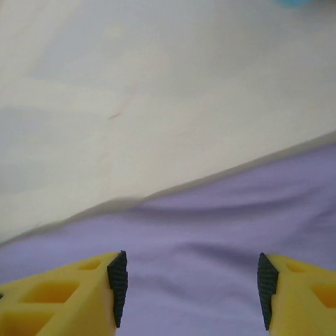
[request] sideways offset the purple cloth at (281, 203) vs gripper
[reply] Right: 56 millimetres
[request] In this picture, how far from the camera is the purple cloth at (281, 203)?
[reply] Approximately 173 millimetres
